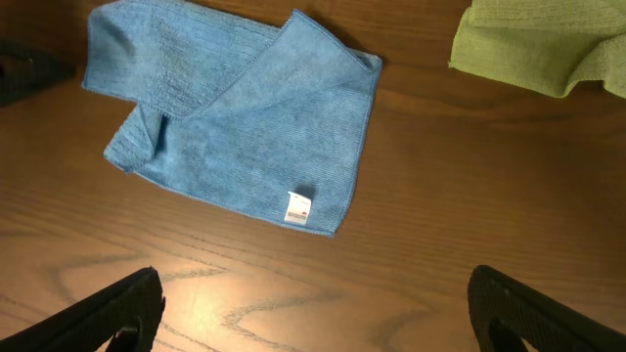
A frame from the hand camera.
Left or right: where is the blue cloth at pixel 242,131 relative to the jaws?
Left
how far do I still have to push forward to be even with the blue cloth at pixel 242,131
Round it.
About 0.23 meters
